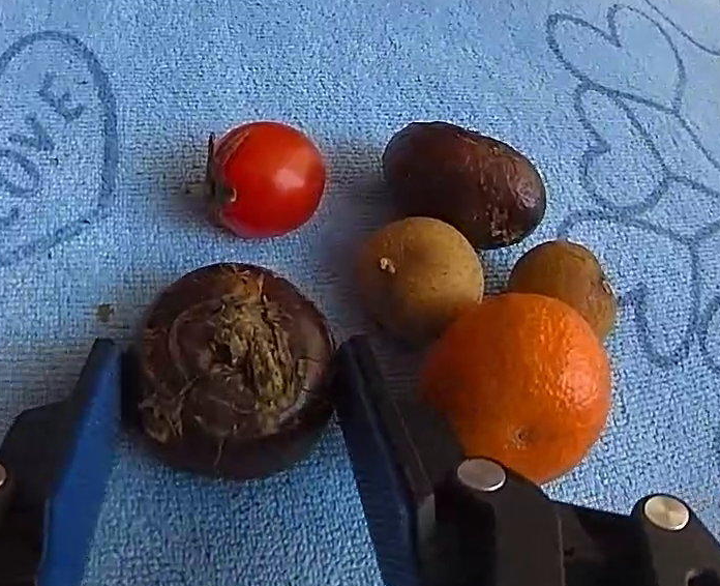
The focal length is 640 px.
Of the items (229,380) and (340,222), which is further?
(340,222)

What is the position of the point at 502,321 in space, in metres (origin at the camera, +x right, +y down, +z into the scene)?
(0.026, 0.006, 0.117)

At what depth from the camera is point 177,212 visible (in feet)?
0.482

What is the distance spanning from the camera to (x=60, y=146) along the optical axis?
0.482 feet

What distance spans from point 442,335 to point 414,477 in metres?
0.044

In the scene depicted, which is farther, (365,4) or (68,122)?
(365,4)

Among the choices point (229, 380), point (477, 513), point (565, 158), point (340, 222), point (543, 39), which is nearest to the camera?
point (477, 513)

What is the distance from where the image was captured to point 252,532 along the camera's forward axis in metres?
0.116

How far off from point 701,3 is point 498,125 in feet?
0.633

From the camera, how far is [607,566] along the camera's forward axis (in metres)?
0.077

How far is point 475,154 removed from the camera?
5.45 inches

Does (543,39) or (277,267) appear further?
(543,39)

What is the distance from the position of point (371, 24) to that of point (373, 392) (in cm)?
14.2

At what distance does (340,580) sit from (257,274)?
0.063 metres

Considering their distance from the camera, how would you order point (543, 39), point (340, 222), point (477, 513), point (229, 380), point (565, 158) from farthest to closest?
point (543, 39) → point (565, 158) → point (340, 222) → point (229, 380) → point (477, 513)

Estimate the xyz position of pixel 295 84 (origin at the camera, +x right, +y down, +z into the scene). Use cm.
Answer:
(-1.8, -6.1, 17.8)

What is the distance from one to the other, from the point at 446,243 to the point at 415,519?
6.9 centimetres

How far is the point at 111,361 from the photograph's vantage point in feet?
0.351

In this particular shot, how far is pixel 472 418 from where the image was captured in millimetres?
113

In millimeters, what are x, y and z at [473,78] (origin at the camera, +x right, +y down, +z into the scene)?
(39, -68, 198)

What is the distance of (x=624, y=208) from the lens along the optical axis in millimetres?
184

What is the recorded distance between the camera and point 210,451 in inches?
4.26

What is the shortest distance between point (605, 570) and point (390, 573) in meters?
0.030
